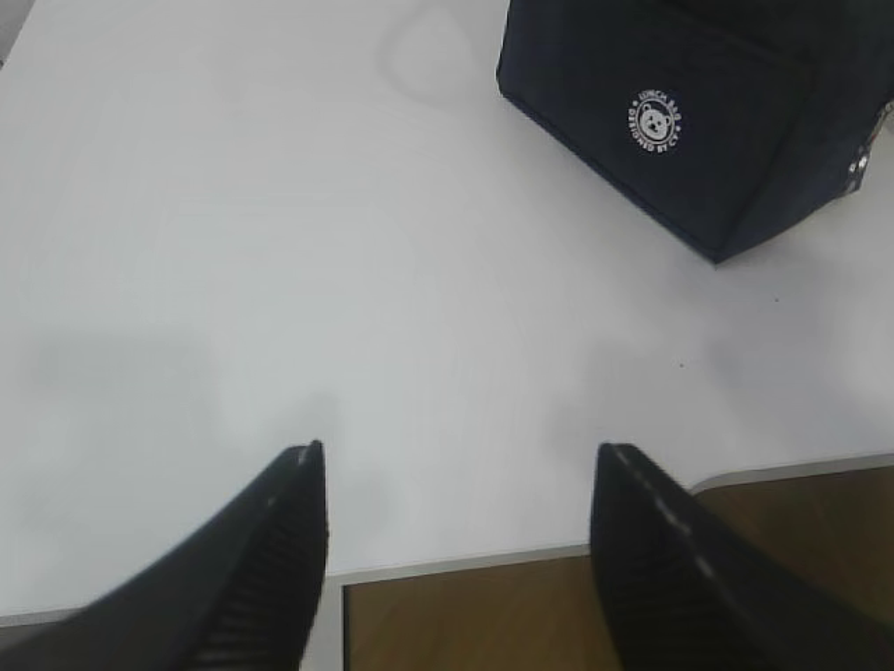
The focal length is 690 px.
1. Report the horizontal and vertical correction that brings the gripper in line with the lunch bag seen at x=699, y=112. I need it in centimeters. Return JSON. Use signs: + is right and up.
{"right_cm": 11.7, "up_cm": 4.3}
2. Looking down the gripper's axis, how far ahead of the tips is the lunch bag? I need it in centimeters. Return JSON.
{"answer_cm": 24.6}
